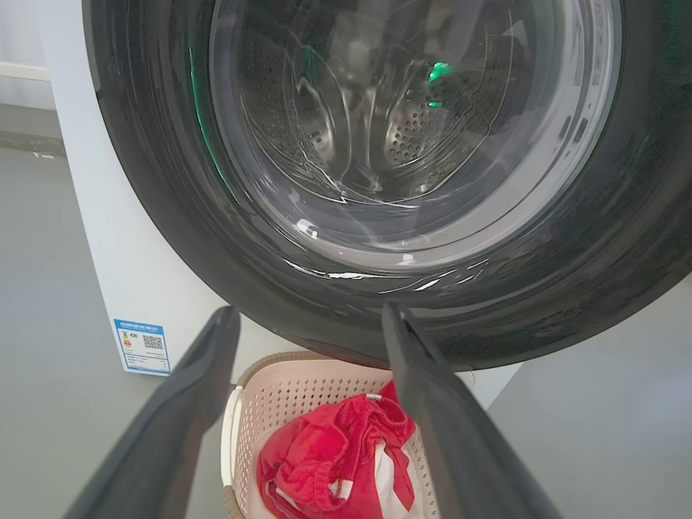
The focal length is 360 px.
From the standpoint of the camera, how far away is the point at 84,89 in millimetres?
266

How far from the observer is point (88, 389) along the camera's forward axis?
1.591 feet

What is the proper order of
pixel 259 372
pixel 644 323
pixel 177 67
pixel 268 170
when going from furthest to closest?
pixel 644 323
pixel 259 372
pixel 268 170
pixel 177 67

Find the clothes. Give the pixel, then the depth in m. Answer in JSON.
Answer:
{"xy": [323, 464], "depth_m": 0.367}

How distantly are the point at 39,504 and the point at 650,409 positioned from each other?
3.054ft

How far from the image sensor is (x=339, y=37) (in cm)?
28.5

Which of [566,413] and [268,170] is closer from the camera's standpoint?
[268,170]

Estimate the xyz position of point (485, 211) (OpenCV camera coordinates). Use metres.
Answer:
(0.141, -0.049, 0.368)

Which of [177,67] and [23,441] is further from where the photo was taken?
[23,441]

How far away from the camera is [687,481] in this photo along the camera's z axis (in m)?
0.543

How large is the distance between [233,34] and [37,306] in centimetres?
59.3

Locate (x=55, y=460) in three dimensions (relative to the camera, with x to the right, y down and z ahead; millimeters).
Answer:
(-356, 248, 407)

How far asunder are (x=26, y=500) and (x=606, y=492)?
2.432ft

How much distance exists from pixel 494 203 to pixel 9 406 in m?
0.658

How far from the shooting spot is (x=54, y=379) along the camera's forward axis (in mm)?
484

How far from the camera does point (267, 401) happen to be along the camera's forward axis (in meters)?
0.463

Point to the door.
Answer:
(661, 216)

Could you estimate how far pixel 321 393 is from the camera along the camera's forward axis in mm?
485

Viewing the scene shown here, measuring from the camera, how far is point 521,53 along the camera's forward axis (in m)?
0.296
